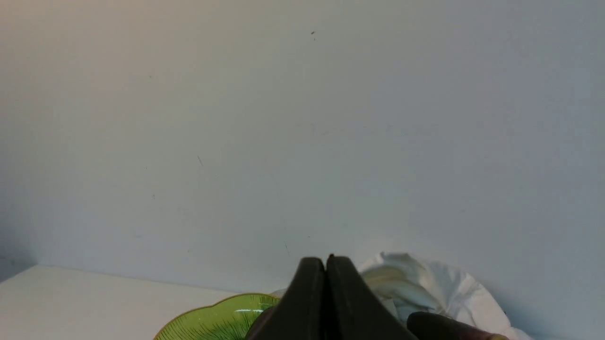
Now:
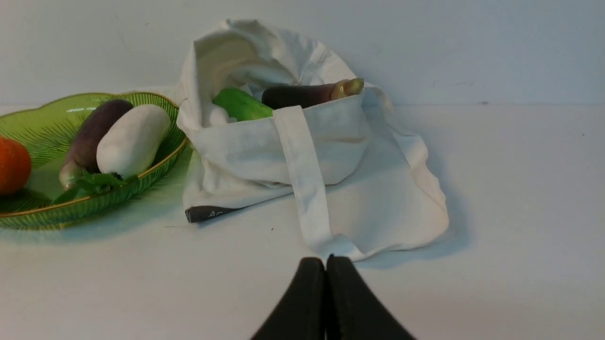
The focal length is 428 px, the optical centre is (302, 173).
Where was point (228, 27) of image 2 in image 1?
[382, 260]
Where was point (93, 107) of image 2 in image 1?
[258, 310]
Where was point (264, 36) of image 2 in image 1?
[413, 265]
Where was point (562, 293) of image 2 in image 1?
out of view
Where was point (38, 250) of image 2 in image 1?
out of view
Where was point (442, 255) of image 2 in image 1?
out of view
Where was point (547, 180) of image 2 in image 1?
out of view
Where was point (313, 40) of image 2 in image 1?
[461, 272]
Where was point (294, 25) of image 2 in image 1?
[443, 256]
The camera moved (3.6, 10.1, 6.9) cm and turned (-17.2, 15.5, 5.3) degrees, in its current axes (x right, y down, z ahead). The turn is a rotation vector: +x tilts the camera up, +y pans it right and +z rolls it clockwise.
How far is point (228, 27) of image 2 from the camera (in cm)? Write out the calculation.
Match in image 1: (382, 260)
Lens distortion: small
With the camera's turn undone = (382, 260) rotated by (17.2, -15.5, -5.3) degrees = (266, 127)
Disparity in y = 127 − 27 = 100 px
Pixels from centre = 127 − 173 = -46 px
Depth = (focal length × move down − pixels from centre × move ahead) ÷ disparity = (428 × 10.1 − (-46) × 6.9) ÷ 100 = (4322.8 − (-317.4)) ÷ 100 = 4640.2 ÷ 100 = 46.4 cm
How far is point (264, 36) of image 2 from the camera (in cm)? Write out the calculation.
Match in image 1: (413, 265)
Lens distortion: small
With the camera's turn undone = (413, 265) rotated by (17.2, -15.5, -5.3) degrees = (295, 129)
Disparity in y = 129 − 36 = 93 px
Pixels from centre = 129 − 173 = -44 px
Depth = (focal length × move down − pixels from centre × move ahead) ÷ disparity = (428 × 10.1 − (-44) × 6.9) ÷ 93 = (4322.8 − (-303.6)) ÷ 93 = 4626.4 ÷ 93 = 49.7 cm
